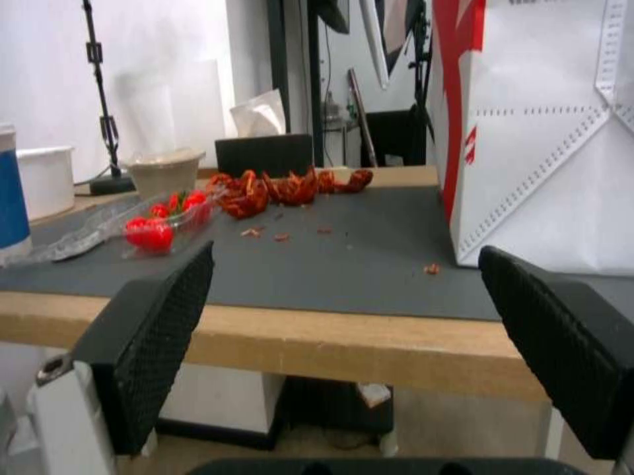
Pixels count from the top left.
Question: Tell me which of the surface at (367, 306) and the surface at (51, 111) sits nearer to the lens.
Answer: the surface at (367, 306)

Question: Tell me which of the surface at (535, 70) and the surface at (300, 24) sits nearer to the lens.
Answer: the surface at (535, 70)

Question: Tell me which of the surface at (410, 81) and the surface at (535, 52) sits nearer to the lens.
Answer: the surface at (535, 52)

Question: Is the surface at (362, 206) nearer than 100 centimetres to the camera or not? Answer yes or no.
Answer: yes

Question: Not the pixel distance, the real one: how far is the surface at (367, 306) from the surface at (362, 206)? Roughly is fine.
Answer: 26 centimetres

